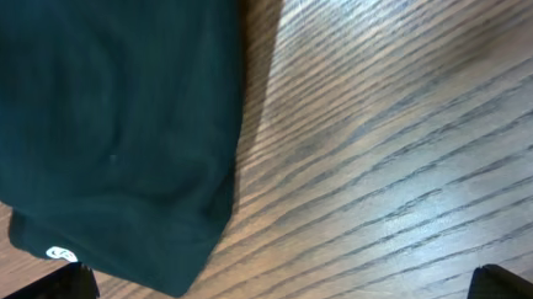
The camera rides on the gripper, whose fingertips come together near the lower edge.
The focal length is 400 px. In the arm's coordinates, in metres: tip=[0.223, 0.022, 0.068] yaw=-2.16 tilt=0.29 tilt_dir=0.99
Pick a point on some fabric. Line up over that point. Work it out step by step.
Fabric: at (68, 53)
Where the gripper would land: (338, 145)
Error right in the image ≈ -0.120 m
Error up in the image ≈ 0.032 m
Image right, in the arm's axes = (cos(yaw), sin(yaw)) = (cos(-2.16), sin(-2.16)) = (-0.556, -0.831)
Image up, in the arm's axes = (-sin(yaw), cos(yaw)) = (0.831, -0.556)
Move = error right · image right + error up · image up = -0.120 · (-0.556, -0.831) + 0.032 · (0.831, -0.556) = (0.093, 0.082) m
Goal = tip + move = (0.223, 0.022) + (0.093, 0.082) = (0.316, 0.104) m
Length of the move = √(0.093² + 0.082²) = 0.124 m
Lined up already (within 0.02 m)? 0.124 ≥ 0.02, so no
